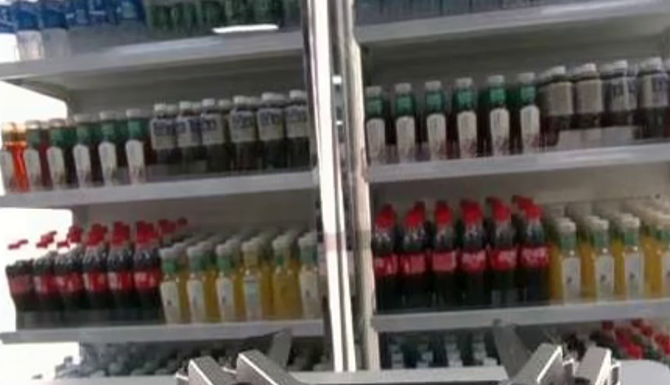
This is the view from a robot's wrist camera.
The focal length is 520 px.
Q: Next: depth of the point at (192,229) minus depth of the point at (337,35). Answer in a sentence.
A: The depth of the point at (192,229) exceeds that of the point at (337,35) by 0.42 m.
Q: What's the range from the camera to the point at (178,282)? Answer in a sentence.
A: The distance between the lens and the point at (178,282) is 1.33 m.
Q: depth check: the point at (11,53) vs the point at (611,328), which is farther
Answer in a sentence.
A: In this photo, of the point at (11,53) and the point at (611,328), the more distant one is the point at (11,53).
Q: Which of the two, the point at (268,172) or the point at (317,25), is further from the camera? Answer in a sentence.
A: Of the point at (268,172) and the point at (317,25), the one farther from the camera is the point at (268,172).
Q: Can you measure the point at (611,328) to the point at (268,172)? Answer in a sentence.
A: The actual distance between the point at (611,328) and the point at (268,172) is close to 0.97 m.
